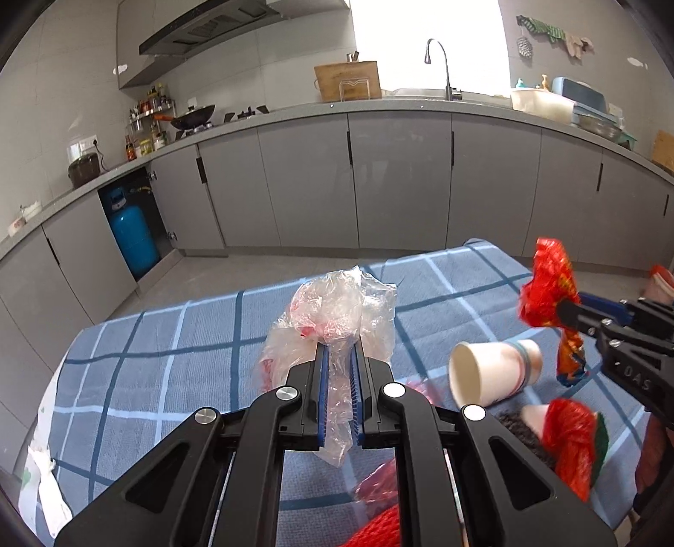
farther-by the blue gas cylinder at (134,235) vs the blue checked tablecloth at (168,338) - 0.957 m
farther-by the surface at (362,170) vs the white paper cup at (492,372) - 0.881 m
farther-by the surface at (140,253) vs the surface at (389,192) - 0.259 m
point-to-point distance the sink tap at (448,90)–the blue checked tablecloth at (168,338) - 1.578 m
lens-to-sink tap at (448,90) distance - 1.078 m
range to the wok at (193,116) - 1.222 m
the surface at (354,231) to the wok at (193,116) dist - 1.220 m
